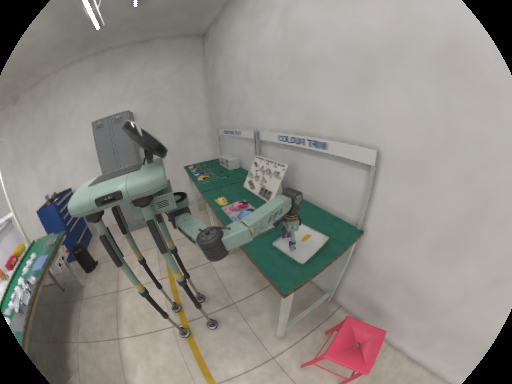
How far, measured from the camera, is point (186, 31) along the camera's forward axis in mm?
1706

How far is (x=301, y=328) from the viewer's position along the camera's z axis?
990 millimetres

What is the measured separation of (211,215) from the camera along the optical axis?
5.071 feet

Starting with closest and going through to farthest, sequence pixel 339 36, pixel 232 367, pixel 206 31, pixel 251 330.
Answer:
pixel 339 36 → pixel 232 367 → pixel 251 330 → pixel 206 31

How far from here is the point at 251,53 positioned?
1.232 m

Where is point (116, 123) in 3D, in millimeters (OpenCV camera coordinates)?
(-1882, -924, 1609)

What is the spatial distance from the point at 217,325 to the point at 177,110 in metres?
2.941

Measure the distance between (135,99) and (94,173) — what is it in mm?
1402

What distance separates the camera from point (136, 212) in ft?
1.925

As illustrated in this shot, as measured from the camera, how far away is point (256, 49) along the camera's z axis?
1155mm

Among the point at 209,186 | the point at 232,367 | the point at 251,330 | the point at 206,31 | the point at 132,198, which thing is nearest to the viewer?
the point at 132,198

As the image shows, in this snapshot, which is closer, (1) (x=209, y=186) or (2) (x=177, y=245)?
(1) (x=209, y=186)

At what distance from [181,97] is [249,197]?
2.240 meters

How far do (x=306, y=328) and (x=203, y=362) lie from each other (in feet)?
2.720

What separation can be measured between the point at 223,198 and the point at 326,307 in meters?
1.270

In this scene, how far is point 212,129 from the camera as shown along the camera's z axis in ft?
8.914

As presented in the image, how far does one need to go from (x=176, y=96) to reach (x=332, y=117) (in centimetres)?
254.0

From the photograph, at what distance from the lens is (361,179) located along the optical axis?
0.800 meters

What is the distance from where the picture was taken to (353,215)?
90.0cm

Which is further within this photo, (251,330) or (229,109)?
(229,109)

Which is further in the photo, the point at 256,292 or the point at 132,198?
the point at 256,292

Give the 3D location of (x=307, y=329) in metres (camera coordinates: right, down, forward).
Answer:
(0.401, 1.071, 0.973)

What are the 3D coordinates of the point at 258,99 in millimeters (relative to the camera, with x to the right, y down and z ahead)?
(23, -842, 1388)
